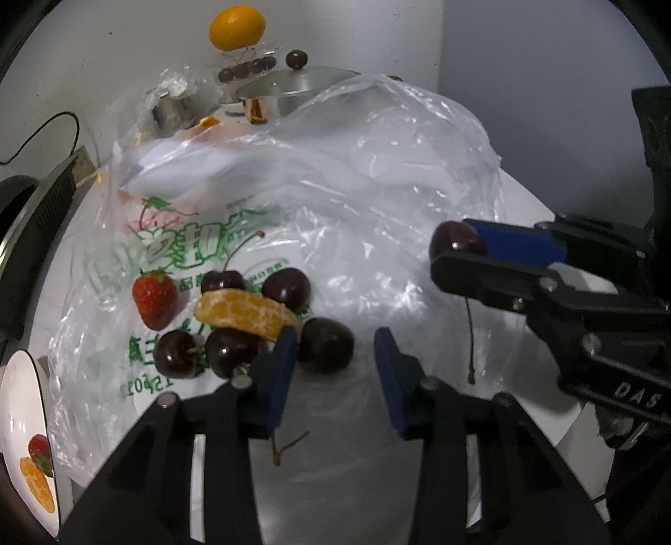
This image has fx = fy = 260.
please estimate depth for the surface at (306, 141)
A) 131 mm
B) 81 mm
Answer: A
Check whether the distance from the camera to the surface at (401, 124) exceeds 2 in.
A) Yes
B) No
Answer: A
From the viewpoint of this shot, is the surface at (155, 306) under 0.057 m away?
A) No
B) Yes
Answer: A
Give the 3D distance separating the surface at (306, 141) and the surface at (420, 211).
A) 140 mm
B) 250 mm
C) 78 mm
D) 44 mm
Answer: C
